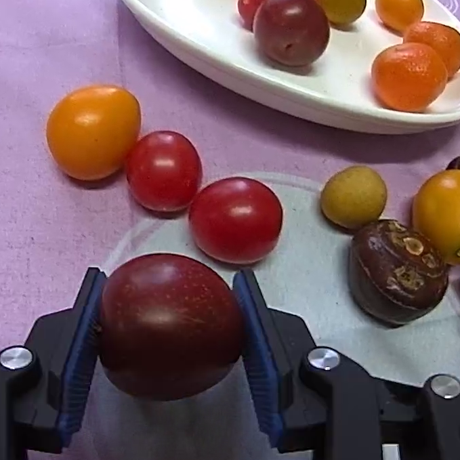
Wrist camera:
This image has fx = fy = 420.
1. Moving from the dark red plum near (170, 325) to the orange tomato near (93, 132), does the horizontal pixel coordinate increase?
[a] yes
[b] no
[b]
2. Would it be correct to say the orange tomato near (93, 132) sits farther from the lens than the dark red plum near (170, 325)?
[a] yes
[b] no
[a]
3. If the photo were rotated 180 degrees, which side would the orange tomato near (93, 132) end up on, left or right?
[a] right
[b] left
[a]
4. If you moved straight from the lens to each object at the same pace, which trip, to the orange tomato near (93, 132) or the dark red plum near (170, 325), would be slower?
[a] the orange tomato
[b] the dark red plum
[a]
